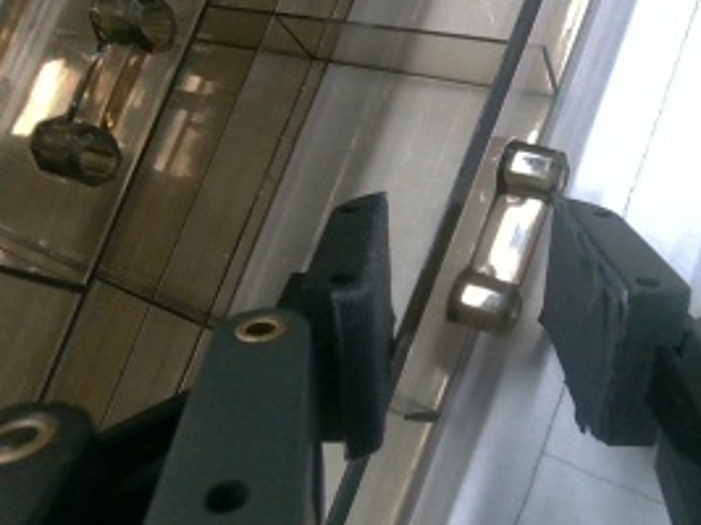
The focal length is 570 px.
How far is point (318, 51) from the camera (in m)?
0.144
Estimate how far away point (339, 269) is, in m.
0.077
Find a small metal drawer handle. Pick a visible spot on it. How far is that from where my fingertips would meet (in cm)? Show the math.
Where the fingertips would meet: at (455, 274), depth: about 10.8 cm
Small metal drawer handle: at (534, 171), depth: about 9.4 cm
Forward = object depth - fingertip depth = 9.4 - 10.8 = -1.4 cm
Right of the fingertips: about 1.2 cm
Down from the fingertips: about -1.6 cm
Straight-line distance = sqrt(forward^2 + right^2 + down^2) = sqrt((-1.4)^2 + 1.2^2 + (-1.6)^2) = 2.4 cm
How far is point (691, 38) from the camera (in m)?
0.113
